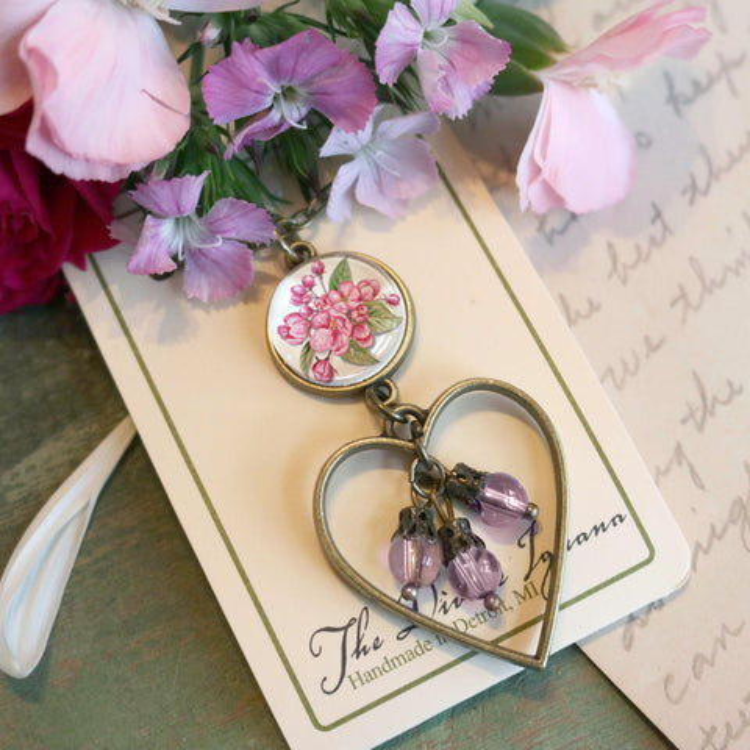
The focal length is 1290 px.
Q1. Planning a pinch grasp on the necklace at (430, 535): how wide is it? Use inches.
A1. My estimate is 1.3in.

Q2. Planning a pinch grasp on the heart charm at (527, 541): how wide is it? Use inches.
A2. My estimate is 1.3in.

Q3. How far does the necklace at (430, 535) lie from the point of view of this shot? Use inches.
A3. Maybe 7.0in.

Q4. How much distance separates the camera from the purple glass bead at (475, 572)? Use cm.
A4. It's roughly 17.5cm from the lens.

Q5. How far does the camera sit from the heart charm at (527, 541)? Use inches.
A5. 7.1in, roughly.

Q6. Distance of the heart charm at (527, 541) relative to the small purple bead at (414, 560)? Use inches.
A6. My estimate is 0.7in.

